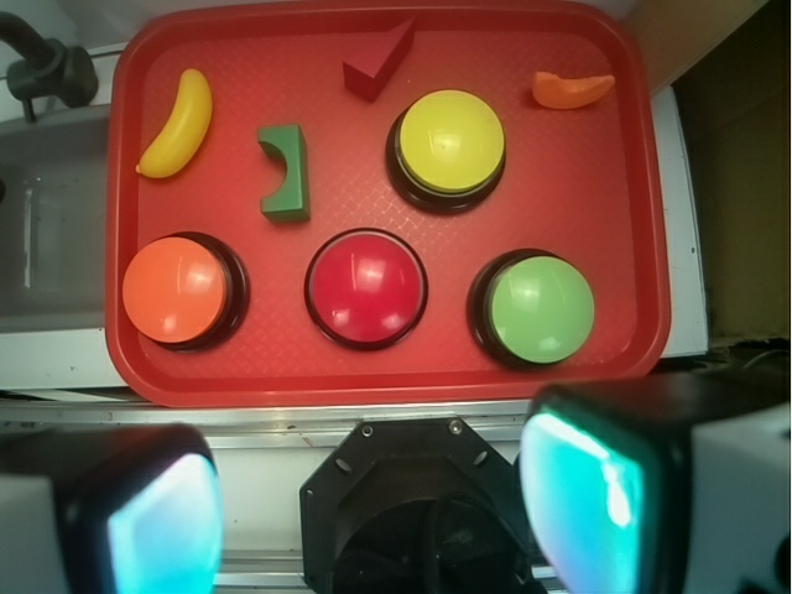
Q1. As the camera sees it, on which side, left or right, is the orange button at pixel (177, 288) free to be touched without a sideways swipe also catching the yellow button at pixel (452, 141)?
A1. Left

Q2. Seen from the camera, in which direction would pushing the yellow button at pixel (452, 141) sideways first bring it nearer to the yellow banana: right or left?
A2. Left

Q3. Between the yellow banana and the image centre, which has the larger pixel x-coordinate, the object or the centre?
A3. The centre

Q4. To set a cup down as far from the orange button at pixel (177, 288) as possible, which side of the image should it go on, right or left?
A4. Right

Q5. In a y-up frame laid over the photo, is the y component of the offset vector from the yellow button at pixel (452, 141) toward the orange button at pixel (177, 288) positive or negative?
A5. Negative

